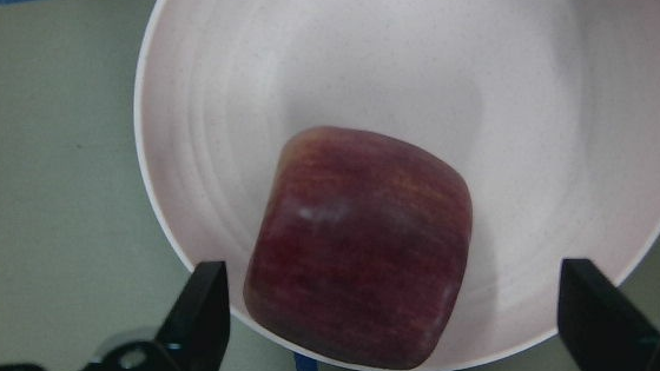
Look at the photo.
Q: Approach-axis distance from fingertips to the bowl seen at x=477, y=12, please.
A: 6.1 cm in the pointing direction.
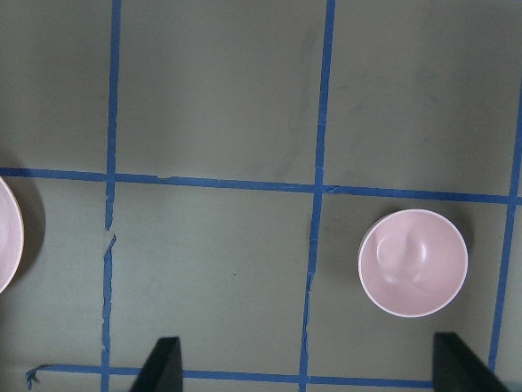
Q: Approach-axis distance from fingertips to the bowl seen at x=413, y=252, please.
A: 33.7 cm in the pointing direction.
